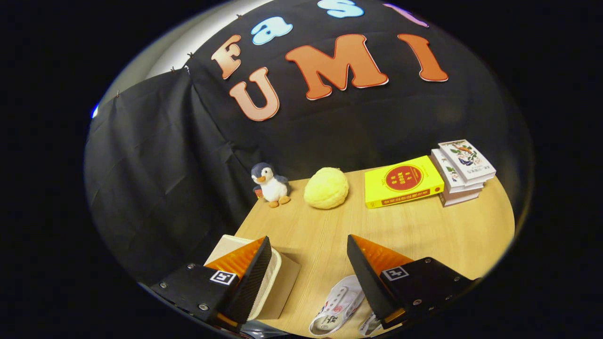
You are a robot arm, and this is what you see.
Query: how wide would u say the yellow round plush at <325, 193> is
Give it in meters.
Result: roughly 0.142 m
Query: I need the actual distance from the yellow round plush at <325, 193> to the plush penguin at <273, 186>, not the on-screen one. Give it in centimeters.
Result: That's roughly 26.1 cm.
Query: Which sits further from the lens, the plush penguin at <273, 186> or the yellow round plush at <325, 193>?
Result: The plush penguin.
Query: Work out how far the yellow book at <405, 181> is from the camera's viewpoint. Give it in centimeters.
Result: Depth: 41.7 cm.
